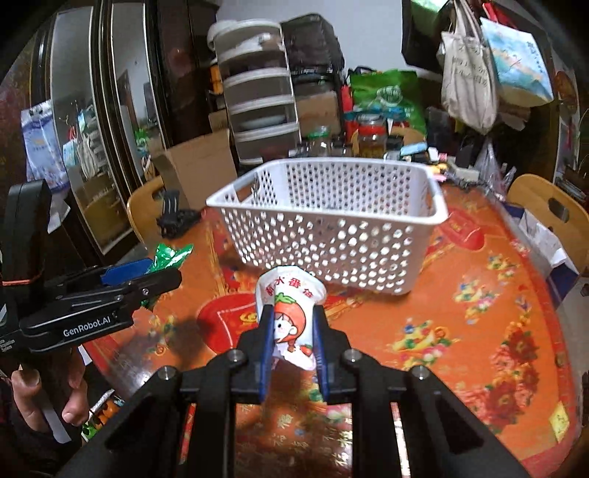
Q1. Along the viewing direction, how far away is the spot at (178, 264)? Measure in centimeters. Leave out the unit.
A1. 19

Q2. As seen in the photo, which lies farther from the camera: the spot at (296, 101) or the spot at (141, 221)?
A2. spot at (296, 101)

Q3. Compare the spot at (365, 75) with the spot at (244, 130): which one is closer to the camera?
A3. spot at (244, 130)

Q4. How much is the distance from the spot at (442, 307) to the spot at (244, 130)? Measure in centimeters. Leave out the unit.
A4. 76

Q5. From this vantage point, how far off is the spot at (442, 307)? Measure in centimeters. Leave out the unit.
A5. 24

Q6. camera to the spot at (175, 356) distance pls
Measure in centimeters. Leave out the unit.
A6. 25

